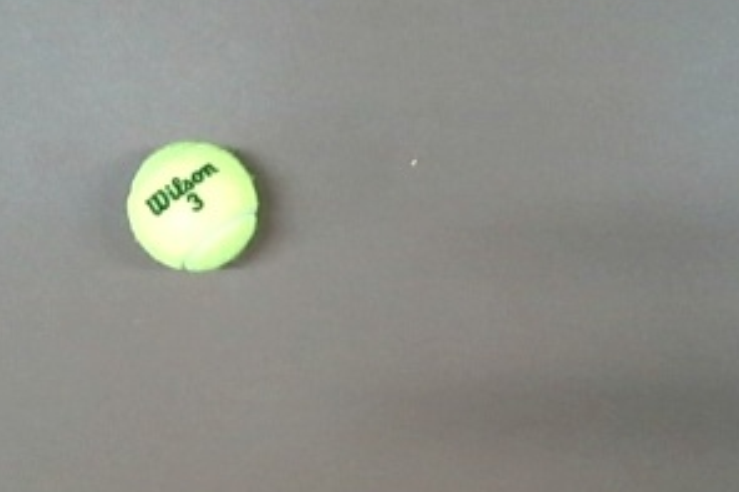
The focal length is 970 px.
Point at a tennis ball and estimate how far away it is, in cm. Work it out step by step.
Position in the image: (190, 198)
Edge pixels: (128, 207), (255, 207)
Apparent size = 255 - 128 = 127 px
Actual size: about 6.6 cm
Depth = focal length * actual size / apparent size = 970 * 6.6 / 127 = 50.4 cm
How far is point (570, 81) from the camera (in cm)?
53.0
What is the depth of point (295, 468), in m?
0.583
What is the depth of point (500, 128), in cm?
53.7
